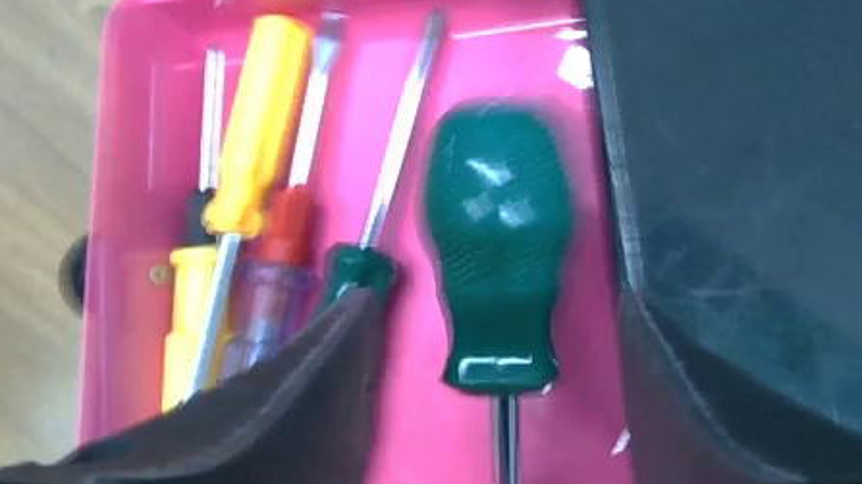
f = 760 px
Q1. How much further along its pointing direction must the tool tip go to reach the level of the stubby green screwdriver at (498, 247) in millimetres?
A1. 18mm

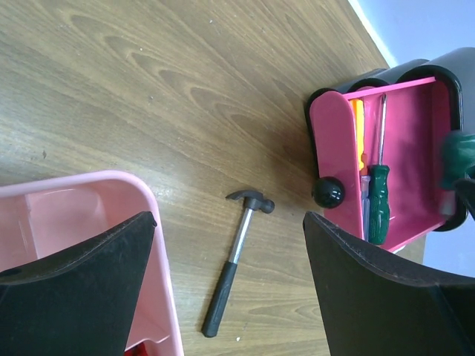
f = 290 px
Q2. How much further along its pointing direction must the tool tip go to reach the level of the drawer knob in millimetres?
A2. 78mm

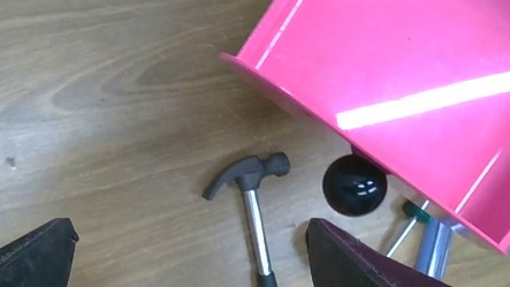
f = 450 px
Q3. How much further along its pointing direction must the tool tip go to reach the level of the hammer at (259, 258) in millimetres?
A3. 81mm

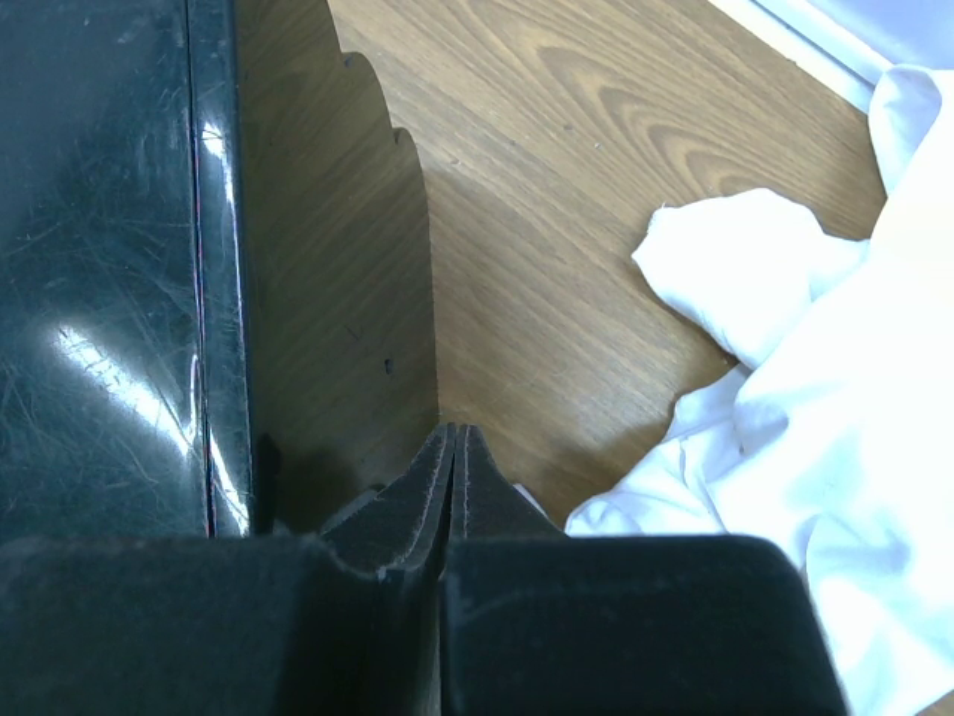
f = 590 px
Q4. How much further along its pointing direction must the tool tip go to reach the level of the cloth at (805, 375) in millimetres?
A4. 45mm

